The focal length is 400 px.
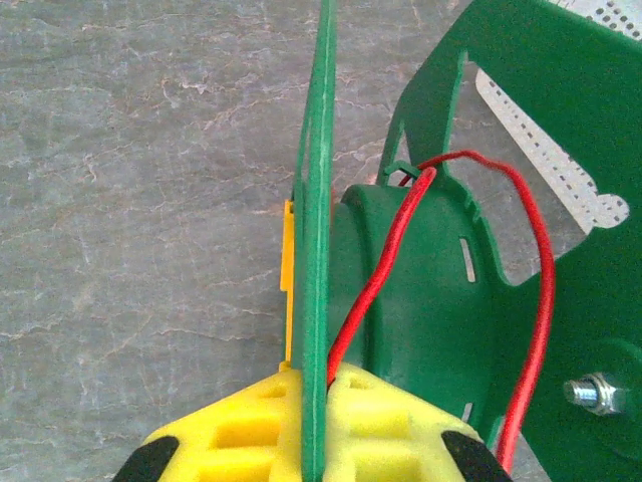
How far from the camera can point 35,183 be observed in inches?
12.04

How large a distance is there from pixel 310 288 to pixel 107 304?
286 millimetres

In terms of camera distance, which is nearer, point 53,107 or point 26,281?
point 26,281

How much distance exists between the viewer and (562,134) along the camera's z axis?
10.7 cm

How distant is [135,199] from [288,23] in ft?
0.664

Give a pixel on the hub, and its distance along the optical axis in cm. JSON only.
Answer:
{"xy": [415, 311], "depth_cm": 12.7}

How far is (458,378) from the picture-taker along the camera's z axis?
0.125 meters

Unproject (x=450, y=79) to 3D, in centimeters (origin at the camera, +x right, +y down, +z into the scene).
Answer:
(5.5, -6.7, 16.1)

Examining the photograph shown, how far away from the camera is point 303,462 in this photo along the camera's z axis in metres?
0.056

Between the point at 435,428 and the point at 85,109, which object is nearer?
the point at 435,428

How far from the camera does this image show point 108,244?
305 millimetres

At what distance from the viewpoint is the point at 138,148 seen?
0.318 m

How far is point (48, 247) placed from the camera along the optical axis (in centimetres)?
30.0

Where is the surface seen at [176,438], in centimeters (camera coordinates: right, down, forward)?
(-2.3, 3.2, 6.4)

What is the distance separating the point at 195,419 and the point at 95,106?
0.328 meters

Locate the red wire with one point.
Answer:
(379, 277)

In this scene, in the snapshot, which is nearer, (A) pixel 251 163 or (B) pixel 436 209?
(B) pixel 436 209

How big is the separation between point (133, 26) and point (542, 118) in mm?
345

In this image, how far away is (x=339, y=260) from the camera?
132 millimetres
